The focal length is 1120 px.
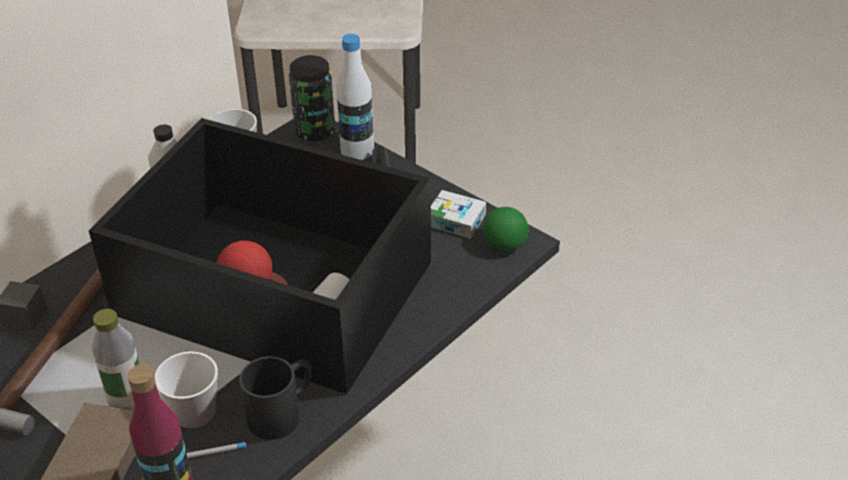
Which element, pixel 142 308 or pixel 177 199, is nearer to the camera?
pixel 142 308

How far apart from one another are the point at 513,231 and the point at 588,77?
163.7 centimetres

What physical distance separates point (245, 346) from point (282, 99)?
1.66 metres

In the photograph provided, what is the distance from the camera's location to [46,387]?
1.60m

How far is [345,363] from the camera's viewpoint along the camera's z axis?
5.077 ft

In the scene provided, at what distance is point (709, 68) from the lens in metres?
3.32

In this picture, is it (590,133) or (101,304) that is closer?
(101,304)

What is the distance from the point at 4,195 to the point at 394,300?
76.0 cm

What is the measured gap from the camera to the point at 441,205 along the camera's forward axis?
1852 mm

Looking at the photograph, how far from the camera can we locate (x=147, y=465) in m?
1.38

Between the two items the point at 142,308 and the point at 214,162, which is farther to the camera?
the point at 214,162

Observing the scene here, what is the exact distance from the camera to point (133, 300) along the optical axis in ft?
5.44

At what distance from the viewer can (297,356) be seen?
1577 mm

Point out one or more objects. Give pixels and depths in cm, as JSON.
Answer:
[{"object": "box", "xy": [457, 214], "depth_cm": 183.4}, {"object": "ball", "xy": [505, 229], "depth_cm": 176.1}]

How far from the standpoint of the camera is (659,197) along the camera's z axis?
287.6 centimetres

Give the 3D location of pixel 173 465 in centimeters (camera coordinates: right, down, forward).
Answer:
(-31.0, 27.9, 139.1)

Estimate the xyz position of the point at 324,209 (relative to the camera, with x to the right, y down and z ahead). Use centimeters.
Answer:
(-15.9, -4.9, 179.7)

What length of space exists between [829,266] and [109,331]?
1829mm
